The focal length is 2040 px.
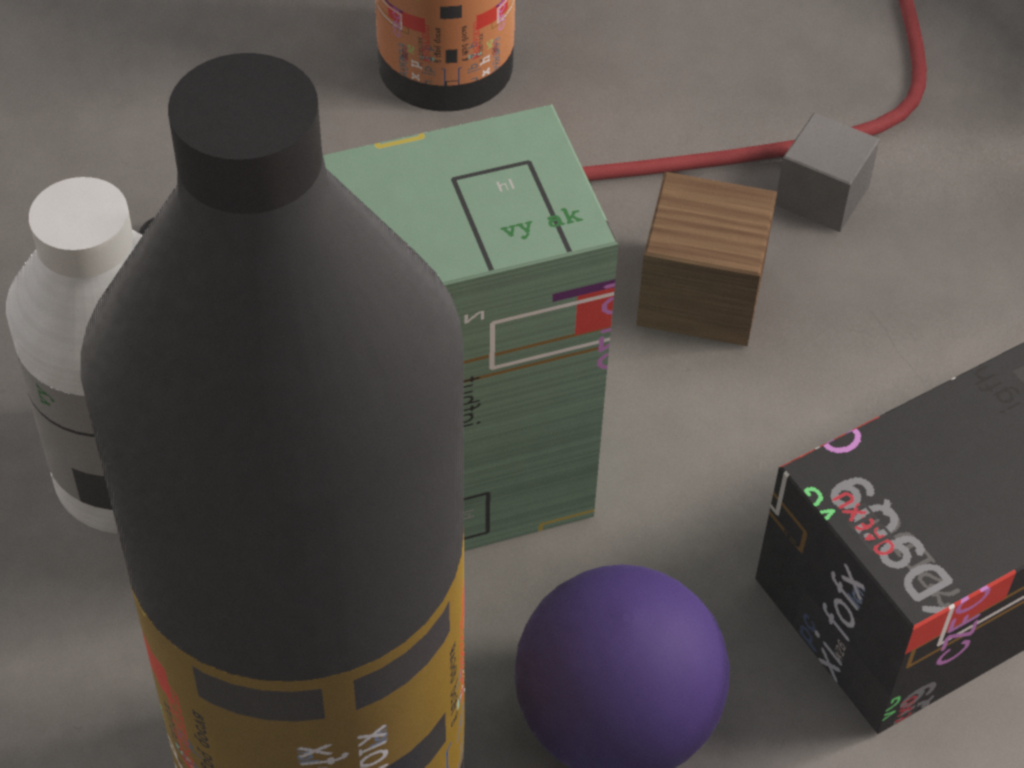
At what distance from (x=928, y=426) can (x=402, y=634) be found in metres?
0.230

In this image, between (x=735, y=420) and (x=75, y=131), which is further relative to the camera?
(x=75, y=131)

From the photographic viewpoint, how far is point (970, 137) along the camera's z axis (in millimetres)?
840

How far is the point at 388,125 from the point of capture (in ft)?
2.751

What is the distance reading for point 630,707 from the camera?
2.013 ft

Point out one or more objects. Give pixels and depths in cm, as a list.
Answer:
- block [705,258]: 74.1 cm

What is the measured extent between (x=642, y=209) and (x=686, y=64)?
86 mm

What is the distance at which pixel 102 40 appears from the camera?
0.866 metres

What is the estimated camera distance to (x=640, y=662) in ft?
2.014

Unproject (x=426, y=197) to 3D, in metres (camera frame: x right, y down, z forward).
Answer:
(-0.026, -0.056, 0.616)

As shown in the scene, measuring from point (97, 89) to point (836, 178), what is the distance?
307 mm

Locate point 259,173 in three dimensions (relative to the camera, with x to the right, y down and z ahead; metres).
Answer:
(-0.050, -0.042, 0.404)

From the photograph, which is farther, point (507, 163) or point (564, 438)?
point (564, 438)

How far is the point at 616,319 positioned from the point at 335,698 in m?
0.294

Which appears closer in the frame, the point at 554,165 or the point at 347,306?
the point at 347,306

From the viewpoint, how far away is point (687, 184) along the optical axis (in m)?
0.763

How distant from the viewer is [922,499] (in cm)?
64.7

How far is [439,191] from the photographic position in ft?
2.025
